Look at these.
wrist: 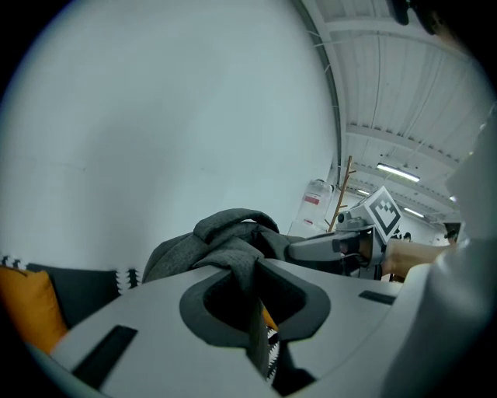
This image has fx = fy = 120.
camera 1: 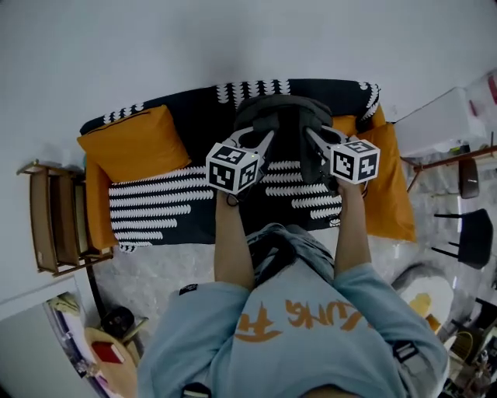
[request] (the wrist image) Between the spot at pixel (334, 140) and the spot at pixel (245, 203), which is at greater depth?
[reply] the spot at pixel (334, 140)
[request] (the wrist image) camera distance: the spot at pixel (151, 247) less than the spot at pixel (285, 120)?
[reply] yep
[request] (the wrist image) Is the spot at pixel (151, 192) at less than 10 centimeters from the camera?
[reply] nope
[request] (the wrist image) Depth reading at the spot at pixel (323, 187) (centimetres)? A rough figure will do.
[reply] roughly 114 centimeters
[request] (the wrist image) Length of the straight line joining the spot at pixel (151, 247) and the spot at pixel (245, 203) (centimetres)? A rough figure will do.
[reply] roughly 45 centimeters
